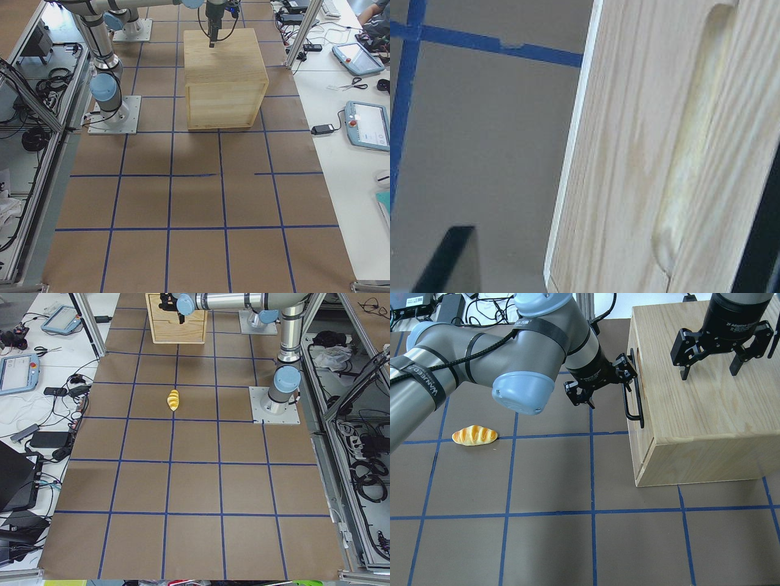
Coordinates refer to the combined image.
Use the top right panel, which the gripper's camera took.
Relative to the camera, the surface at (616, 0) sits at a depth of 318 mm.
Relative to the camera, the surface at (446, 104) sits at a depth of 347 mm.
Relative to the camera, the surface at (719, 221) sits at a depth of 208 mm.
